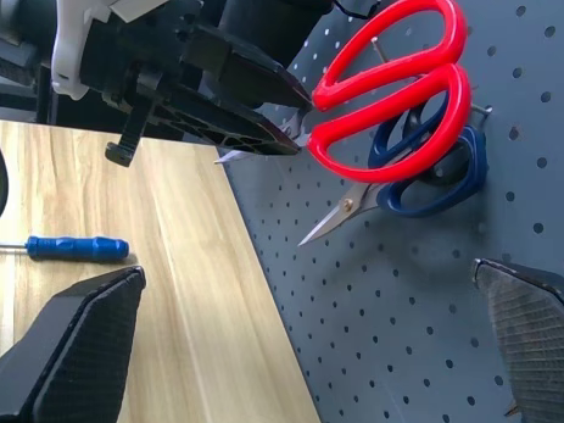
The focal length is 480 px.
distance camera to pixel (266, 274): 19.5 in
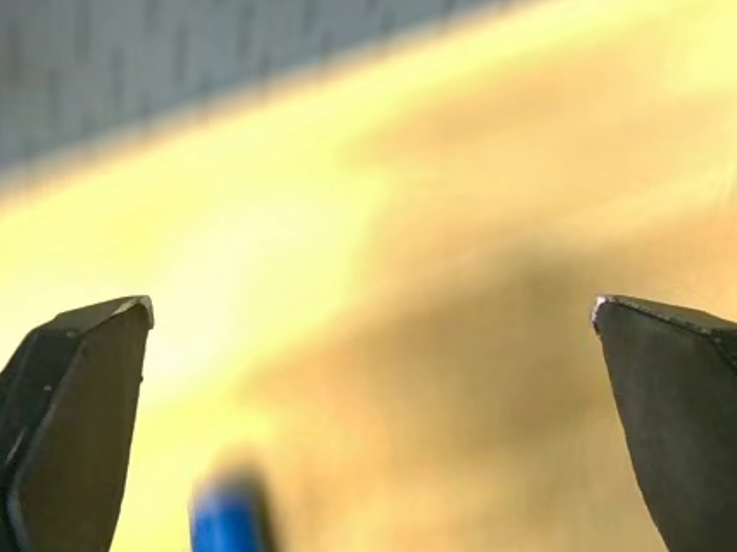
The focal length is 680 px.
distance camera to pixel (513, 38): 9.8 in
